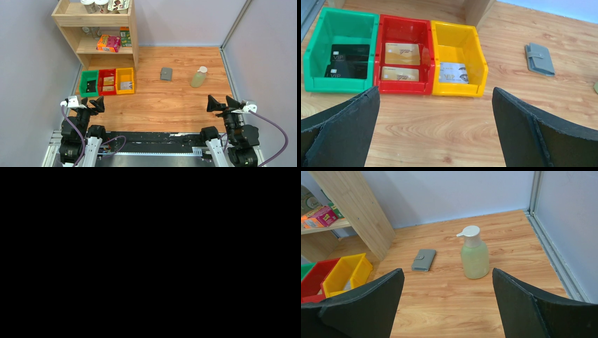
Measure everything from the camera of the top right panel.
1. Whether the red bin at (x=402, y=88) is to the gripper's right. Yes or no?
no
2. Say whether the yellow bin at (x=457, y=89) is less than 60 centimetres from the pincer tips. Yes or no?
yes
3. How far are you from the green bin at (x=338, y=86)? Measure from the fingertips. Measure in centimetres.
29 centimetres
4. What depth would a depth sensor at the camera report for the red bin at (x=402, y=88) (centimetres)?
41 centimetres
